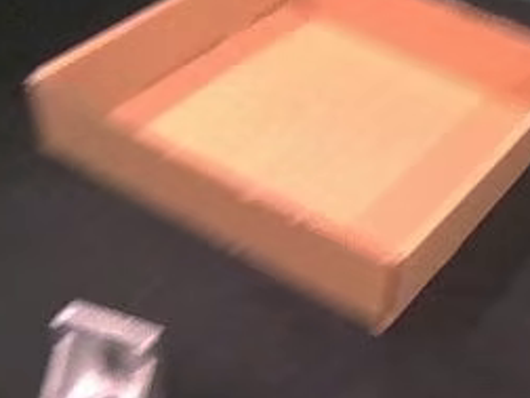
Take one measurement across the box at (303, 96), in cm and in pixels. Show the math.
Actual size ≈ 20.6 cm
Endpoints: (145, 10), (494, 200)
Apparent size = √((494 - 145)² + (200 - 10)²) = 397 px
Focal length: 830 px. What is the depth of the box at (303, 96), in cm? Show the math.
Depth = focal length · actual size / apparent size = 830 · 20.6 / 397 = 43.1 cm
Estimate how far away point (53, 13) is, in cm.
49.4
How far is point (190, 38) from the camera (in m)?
0.463
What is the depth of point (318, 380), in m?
0.328
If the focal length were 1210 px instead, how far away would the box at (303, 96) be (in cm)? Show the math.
Depth = focal length · actual size / apparent size = 1210 · 20.6 / 397 = 62.8 cm
